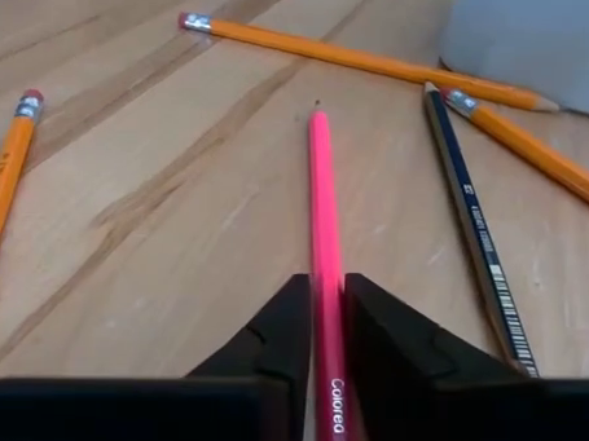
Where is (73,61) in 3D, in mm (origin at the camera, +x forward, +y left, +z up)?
(118, 64, 46)

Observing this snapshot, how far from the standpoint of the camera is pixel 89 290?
2.98 inches

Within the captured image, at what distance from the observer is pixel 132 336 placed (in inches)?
2.80

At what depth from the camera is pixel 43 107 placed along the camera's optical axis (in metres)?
0.106

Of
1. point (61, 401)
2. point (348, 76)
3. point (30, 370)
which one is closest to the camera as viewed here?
point (61, 401)

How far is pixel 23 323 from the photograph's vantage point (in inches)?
2.78

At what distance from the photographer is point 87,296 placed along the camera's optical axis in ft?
0.246

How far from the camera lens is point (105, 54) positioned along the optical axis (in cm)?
12.1

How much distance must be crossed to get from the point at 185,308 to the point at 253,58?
0.081 meters

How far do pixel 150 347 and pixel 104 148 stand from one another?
0.052 m

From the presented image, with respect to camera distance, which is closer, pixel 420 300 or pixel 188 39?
pixel 420 300

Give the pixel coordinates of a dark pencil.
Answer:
(477, 230)

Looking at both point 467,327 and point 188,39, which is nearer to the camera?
point 467,327

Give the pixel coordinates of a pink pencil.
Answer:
(317,204)

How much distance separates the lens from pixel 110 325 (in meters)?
0.072

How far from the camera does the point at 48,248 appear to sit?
0.264 feet

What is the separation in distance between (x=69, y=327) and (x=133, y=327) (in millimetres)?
11

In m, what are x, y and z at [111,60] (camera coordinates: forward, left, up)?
(0.120, 0.053, 0.047)

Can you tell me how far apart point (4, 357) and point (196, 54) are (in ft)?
0.306
